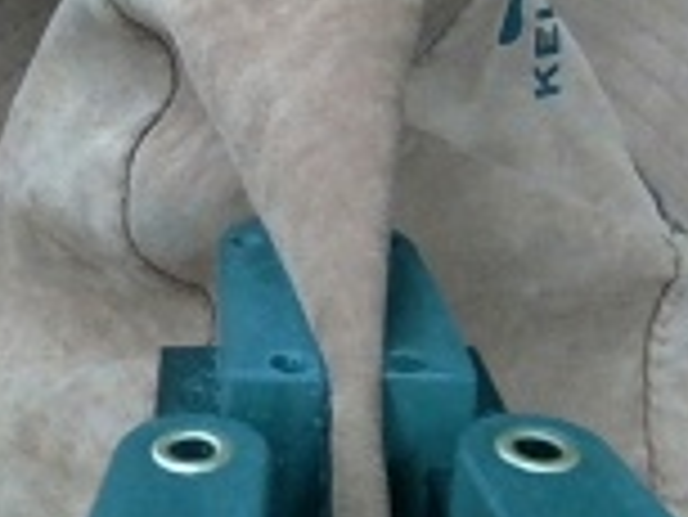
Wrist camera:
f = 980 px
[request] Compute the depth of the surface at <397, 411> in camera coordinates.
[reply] 86 millimeters
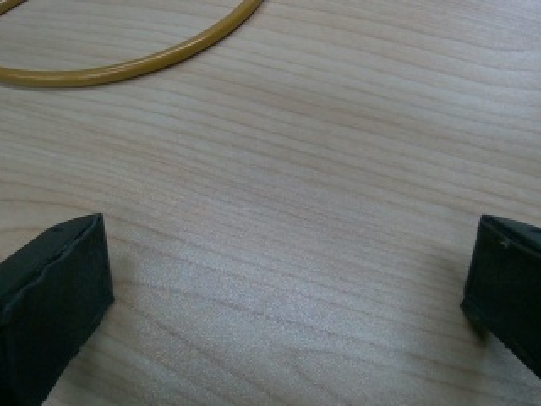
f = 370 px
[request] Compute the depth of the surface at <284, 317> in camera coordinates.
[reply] 102 millimeters
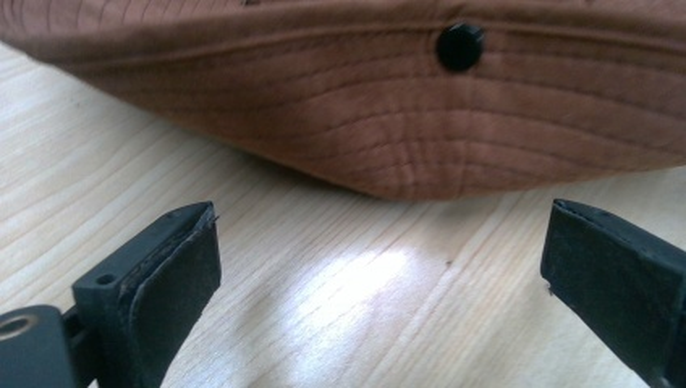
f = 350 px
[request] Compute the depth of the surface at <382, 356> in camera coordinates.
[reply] 113 millimeters
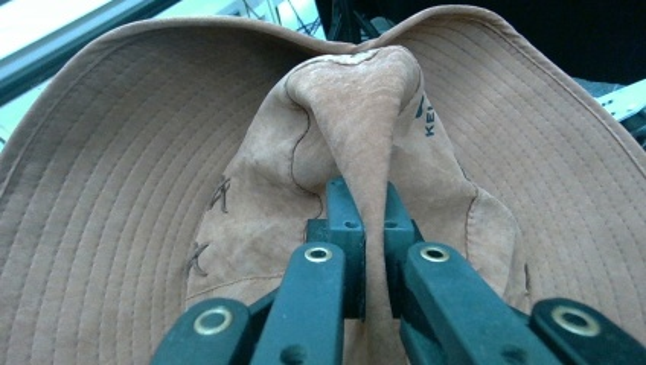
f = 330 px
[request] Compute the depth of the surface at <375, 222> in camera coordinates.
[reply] 88 millimeters
